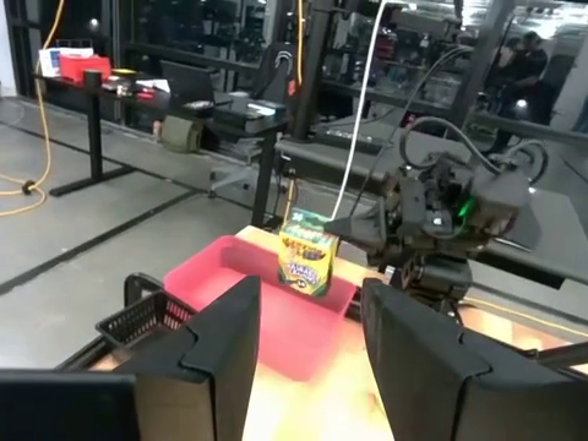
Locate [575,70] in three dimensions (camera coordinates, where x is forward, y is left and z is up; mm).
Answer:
(3080, -2106, 1128)

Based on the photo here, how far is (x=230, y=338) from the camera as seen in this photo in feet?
0.221

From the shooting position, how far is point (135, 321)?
1.764 feet

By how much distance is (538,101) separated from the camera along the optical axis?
322.2cm

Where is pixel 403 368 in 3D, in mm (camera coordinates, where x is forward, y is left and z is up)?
(79, -22, -29)

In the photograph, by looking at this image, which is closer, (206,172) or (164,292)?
(164,292)

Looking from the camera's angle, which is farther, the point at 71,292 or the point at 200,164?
the point at 200,164

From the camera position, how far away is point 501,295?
2584mm

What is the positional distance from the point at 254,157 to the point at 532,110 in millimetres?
2265

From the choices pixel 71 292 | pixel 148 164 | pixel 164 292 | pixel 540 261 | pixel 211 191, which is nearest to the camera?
pixel 164 292

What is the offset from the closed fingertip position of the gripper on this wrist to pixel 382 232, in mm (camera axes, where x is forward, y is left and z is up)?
(399, -107, 5)

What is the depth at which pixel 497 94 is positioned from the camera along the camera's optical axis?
3309mm

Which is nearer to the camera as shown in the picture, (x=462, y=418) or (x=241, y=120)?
(x=462, y=418)

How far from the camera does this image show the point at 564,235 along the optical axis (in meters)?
1.017

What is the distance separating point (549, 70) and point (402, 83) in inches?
42.57

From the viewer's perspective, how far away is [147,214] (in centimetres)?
264.0

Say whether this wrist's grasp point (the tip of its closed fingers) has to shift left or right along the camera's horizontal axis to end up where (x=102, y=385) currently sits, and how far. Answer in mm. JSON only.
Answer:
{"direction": "left", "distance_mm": 21}

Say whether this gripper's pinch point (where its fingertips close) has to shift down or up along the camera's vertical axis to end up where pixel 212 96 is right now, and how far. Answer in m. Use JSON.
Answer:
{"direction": "up", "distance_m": 0.709}

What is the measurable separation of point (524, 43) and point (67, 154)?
150.80 inches

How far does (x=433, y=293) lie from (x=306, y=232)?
0.234 meters

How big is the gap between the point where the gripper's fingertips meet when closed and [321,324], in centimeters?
55.6

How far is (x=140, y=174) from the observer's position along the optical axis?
326.4 centimetres

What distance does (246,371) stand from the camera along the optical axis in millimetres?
83

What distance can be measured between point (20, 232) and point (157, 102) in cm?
109.0

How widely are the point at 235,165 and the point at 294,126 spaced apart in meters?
2.610

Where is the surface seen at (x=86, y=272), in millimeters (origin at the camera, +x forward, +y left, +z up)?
(1980, 1074, -269)

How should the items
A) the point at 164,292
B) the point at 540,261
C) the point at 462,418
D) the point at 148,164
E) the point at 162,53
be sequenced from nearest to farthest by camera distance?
the point at 462,418
the point at 164,292
the point at 540,261
the point at 148,164
the point at 162,53
